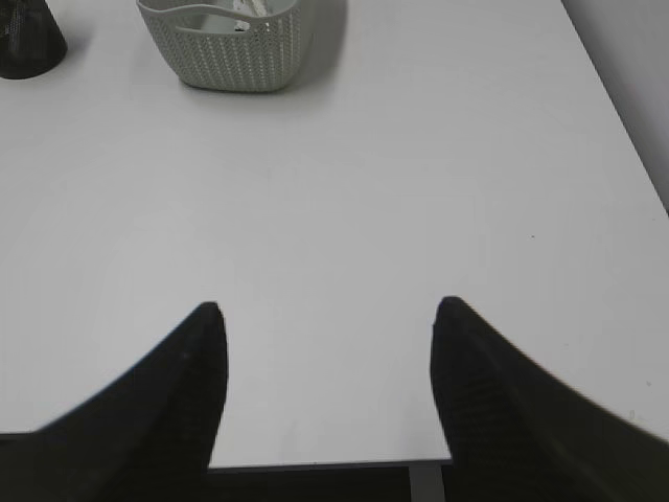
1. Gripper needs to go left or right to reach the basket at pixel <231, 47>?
The answer is left.
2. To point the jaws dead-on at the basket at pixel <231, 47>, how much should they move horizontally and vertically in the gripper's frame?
Move the gripper 3.1 inches to the left and 1.3 inches up.
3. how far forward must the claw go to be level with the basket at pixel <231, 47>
Estimated 14.6 inches.
